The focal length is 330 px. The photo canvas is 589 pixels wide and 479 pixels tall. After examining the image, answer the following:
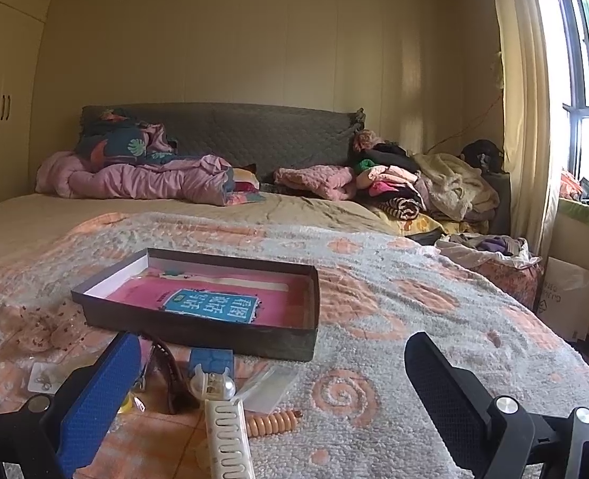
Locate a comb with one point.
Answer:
[229,445]

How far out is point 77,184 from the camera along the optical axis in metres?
1.390

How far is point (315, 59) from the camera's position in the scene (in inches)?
89.14

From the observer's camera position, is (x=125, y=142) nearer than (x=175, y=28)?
Yes

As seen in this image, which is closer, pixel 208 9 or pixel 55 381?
pixel 55 381

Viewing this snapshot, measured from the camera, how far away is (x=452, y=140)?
2.367m

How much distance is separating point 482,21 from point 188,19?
2.295m

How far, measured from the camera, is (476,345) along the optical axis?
370mm

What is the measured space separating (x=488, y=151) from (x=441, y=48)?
43.12 inches

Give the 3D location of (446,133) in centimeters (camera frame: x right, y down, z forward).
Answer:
(129.8, -89.0, 244.7)

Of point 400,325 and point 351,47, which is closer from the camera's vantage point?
point 400,325

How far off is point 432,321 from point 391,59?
2501mm

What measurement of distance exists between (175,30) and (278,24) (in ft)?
2.743

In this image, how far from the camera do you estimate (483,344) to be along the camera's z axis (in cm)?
37.5

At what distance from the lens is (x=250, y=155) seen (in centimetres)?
218.6

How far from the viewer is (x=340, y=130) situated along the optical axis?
7.294ft

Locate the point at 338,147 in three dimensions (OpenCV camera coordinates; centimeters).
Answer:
(31.3, -64.2, 221.4)

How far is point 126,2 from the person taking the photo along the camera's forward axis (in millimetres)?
1981
